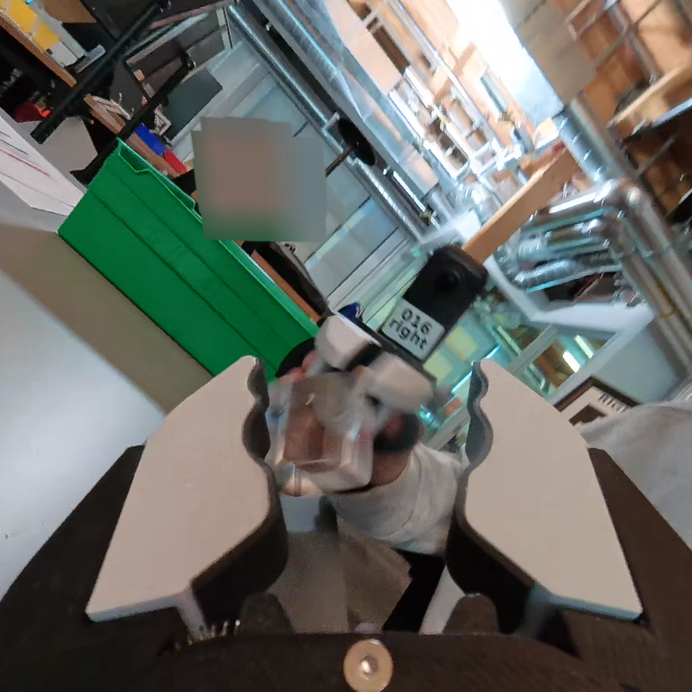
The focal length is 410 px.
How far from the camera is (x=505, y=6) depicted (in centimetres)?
230.3

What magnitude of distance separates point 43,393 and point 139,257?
0.225m

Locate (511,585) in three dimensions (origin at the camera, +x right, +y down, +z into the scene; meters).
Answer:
(0.026, 0.039, 0.060)

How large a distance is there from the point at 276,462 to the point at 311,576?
120 millimetres

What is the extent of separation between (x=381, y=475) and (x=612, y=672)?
221 millimetres

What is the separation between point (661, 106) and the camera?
7.981ft

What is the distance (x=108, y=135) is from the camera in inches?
127.78

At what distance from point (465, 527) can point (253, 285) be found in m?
0.367

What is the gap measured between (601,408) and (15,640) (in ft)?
3.374

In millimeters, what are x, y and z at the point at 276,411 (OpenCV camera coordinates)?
(-34, 34, 207)

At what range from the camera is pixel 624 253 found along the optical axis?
257.9 centimetres

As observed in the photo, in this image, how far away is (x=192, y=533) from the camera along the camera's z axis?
70 millimetres

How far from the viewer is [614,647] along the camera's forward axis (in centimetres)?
4.9

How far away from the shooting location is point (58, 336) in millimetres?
269

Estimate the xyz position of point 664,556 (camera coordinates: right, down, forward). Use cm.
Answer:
(5.2, 3.4, 6.0)

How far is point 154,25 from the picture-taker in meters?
1.109

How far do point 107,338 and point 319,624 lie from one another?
0.245m

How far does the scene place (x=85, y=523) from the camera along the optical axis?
0.239ft
